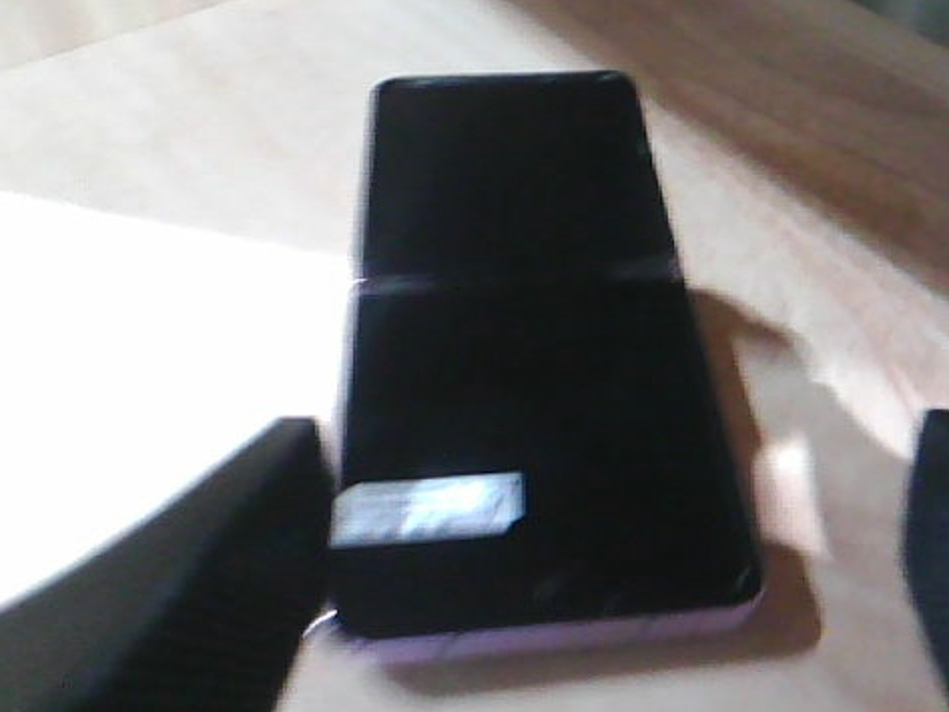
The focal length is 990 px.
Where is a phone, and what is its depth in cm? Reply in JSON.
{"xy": [516, 331], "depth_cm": 22.7}
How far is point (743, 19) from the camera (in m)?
0.352
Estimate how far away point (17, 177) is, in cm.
27.2
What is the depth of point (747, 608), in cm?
17.9
